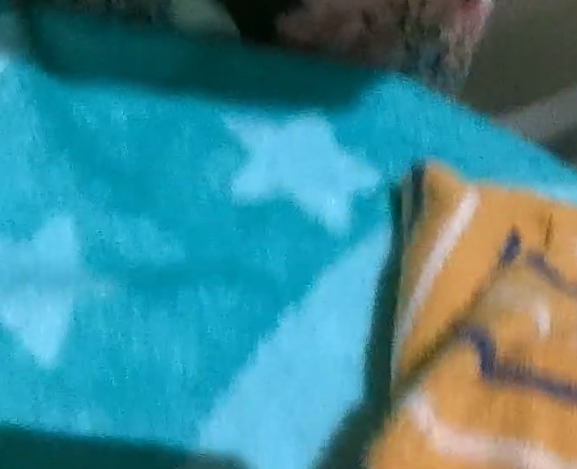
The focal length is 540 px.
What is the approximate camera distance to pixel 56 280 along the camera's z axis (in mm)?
154

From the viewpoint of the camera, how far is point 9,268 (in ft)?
0.500

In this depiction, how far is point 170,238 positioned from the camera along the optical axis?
6.72 inches

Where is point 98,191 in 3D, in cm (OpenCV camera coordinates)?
(-6.4, -1.7, 17.4)

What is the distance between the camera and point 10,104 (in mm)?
184

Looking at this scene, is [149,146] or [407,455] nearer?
[407,455]

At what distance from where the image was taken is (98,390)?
5.49 inches

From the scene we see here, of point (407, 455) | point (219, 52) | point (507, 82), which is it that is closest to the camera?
point (407, 455)

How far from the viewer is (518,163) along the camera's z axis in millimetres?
228

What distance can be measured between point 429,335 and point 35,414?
114 mm

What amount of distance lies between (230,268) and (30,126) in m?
0.096

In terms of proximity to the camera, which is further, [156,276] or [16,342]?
[156,276]

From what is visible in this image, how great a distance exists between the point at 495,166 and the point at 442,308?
0.099 metres

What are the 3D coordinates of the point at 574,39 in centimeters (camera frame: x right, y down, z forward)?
(13.6, -11.0, 24.0)

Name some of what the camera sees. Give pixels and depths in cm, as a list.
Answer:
- turquoise star blanket [25,284]: 15.1 cm

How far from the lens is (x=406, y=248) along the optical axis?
175 mm

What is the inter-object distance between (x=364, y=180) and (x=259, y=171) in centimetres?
4.0

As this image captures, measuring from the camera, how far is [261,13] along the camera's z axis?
0.200m
